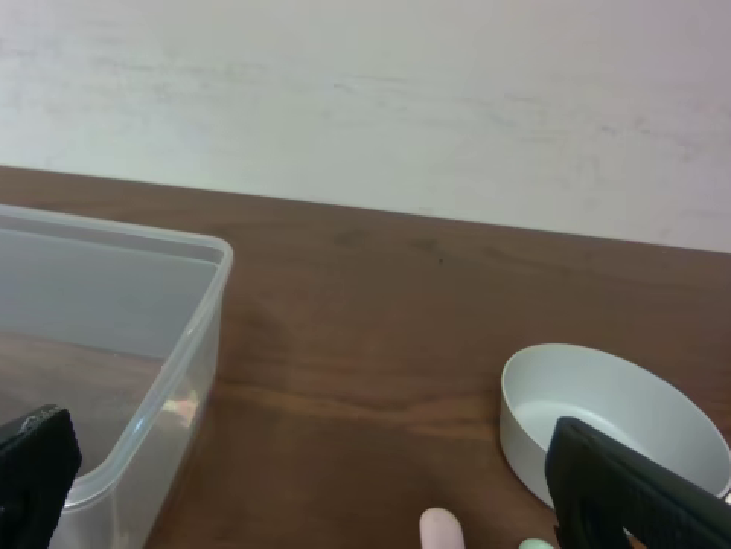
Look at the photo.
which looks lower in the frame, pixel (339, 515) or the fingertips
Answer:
Pixel (339, 515).
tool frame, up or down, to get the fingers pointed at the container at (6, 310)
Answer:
Down.
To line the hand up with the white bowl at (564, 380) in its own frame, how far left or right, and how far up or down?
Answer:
Right 177 millimetres, down 137 millimetres.
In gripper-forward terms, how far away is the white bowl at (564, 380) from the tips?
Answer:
207 millimetres.
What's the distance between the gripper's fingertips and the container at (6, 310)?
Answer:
335 millimetres.
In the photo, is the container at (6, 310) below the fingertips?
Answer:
No.
